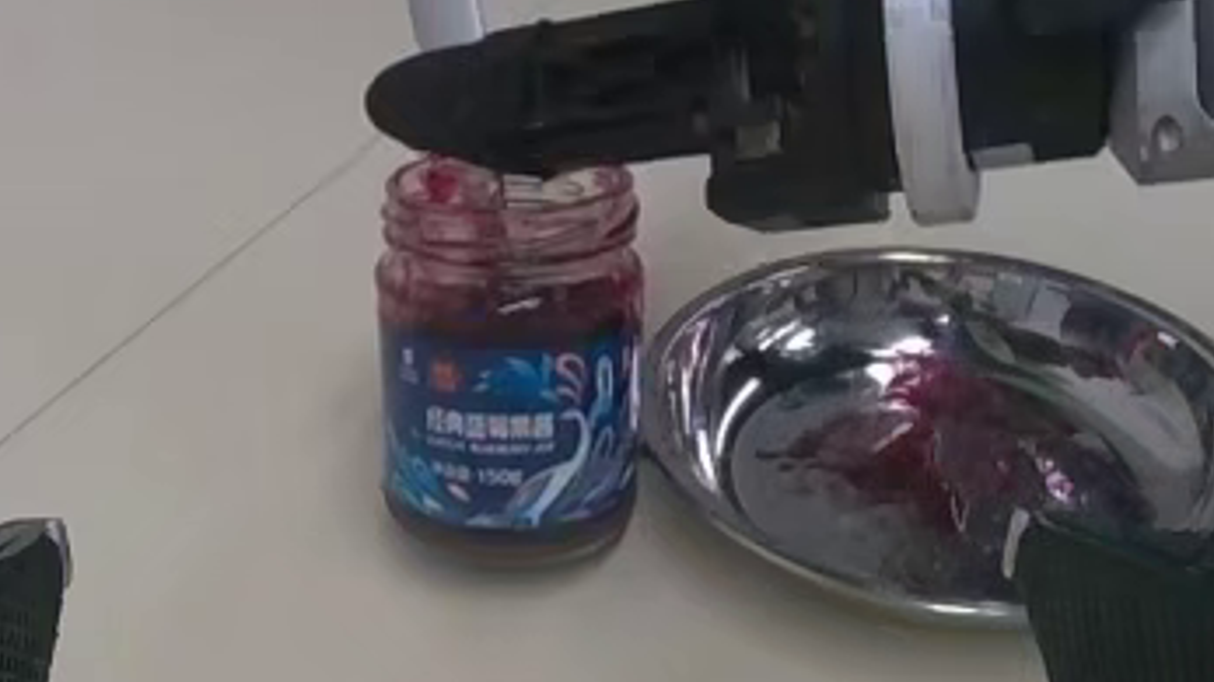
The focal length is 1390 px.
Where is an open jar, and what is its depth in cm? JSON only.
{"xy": [512, 354], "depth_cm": 27.7}
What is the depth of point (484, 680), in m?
0.286
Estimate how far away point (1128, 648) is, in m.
0.086
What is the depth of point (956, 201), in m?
0.237
